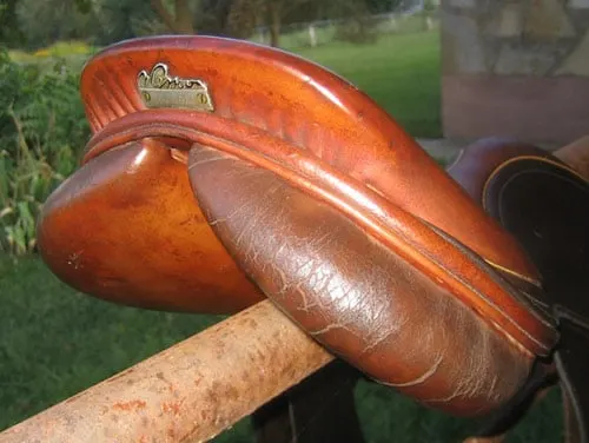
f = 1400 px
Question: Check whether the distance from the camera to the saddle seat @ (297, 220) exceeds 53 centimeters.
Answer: Yes.

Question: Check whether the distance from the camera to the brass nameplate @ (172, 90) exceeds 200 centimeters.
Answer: No.

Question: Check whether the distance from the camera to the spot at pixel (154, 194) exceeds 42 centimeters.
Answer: Yes.

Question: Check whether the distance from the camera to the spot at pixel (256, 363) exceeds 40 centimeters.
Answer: Yes.

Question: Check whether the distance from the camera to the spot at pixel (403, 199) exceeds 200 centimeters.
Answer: No.

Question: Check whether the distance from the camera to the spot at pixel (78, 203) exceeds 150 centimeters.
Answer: No.

